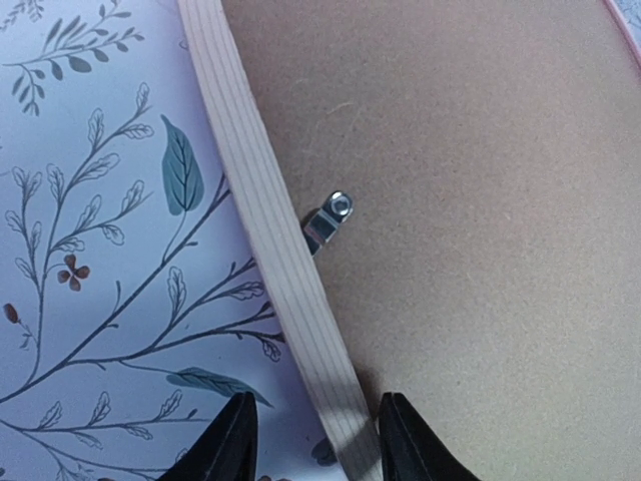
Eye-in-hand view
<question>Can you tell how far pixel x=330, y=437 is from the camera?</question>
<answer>Around 8.9 cm</answer>
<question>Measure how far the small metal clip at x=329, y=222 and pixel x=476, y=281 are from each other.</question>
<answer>Around 5.7 cm</answer>
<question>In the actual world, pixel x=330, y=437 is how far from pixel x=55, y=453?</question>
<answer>Around 10.4 cm</answer>
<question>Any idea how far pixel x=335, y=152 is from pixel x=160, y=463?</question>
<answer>Around 12.3 cm</answer>
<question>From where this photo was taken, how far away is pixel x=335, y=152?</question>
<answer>Around 10.8 cm</answer>
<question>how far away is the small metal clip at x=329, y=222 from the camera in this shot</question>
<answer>Around 10.4 cm</answer>
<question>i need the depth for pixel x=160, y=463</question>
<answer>Around 9.3 cm</answer>
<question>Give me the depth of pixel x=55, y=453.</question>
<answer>Around 8.3 cm</answer>
